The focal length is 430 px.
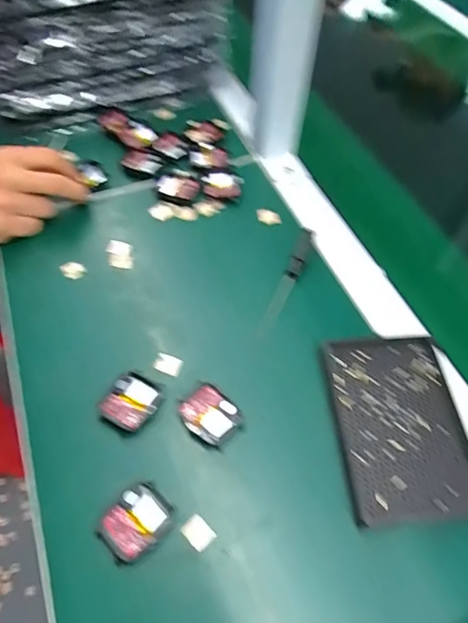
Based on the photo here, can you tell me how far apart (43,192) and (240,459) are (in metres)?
0.31

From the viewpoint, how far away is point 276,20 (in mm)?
383

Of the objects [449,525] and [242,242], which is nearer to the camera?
[449,525]

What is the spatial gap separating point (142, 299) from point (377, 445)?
230mm

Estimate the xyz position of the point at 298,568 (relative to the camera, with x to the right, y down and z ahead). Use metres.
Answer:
(0.043, 0.170, 0.288)

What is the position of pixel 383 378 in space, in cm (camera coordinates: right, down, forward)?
(11.9, 5.3, 34.4)

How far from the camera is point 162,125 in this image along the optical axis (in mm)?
542

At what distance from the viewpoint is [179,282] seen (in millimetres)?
405

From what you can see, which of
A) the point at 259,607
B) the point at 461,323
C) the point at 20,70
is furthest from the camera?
the point at 461,323

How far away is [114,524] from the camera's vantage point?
0.950 feet

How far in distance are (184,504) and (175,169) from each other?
1.134ft

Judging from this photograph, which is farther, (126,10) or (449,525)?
(126,10)

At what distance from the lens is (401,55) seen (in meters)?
1.31

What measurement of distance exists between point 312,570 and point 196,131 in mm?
466

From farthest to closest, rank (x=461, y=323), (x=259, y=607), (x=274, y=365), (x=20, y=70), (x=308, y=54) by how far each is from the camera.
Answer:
(x=461, y=323) > (x=20, y=70) > (x=308, y=54) > (x=274, y=365) > (x=259, y=607)

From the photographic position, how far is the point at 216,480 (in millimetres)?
313

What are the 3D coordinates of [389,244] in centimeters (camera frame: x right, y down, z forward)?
(24.9, -10.7, 69.5)

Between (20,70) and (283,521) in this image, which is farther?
(20,70)

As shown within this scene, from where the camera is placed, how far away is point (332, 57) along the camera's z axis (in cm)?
133.1

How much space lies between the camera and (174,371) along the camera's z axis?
14.18 inches

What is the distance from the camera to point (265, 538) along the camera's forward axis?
0.29 metres

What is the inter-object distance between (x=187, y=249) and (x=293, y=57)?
0.21m

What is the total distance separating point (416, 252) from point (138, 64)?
1.620 ft
